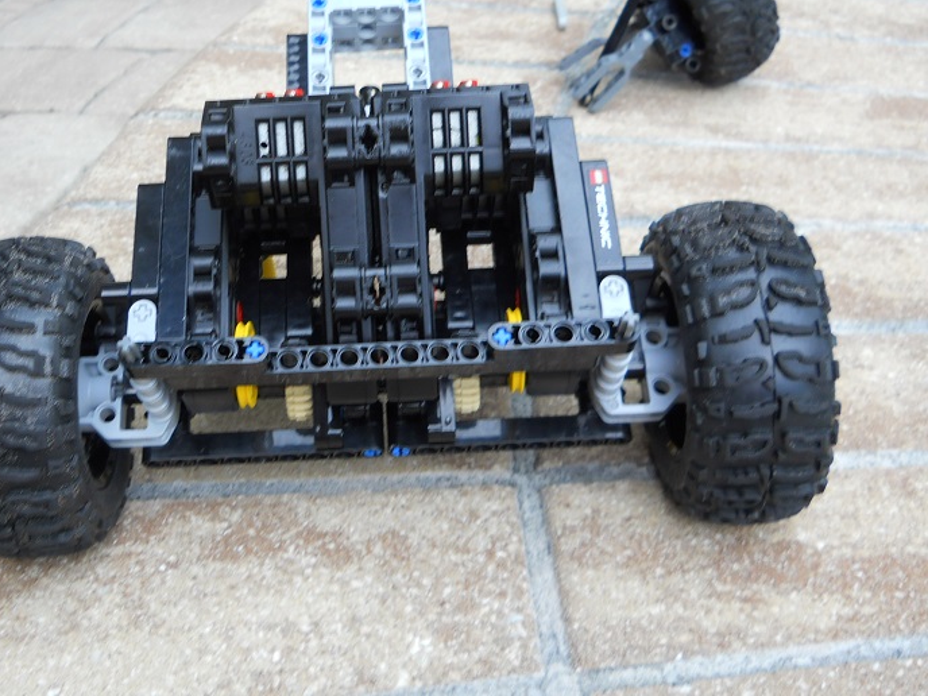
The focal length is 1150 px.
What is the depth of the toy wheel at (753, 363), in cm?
34.2
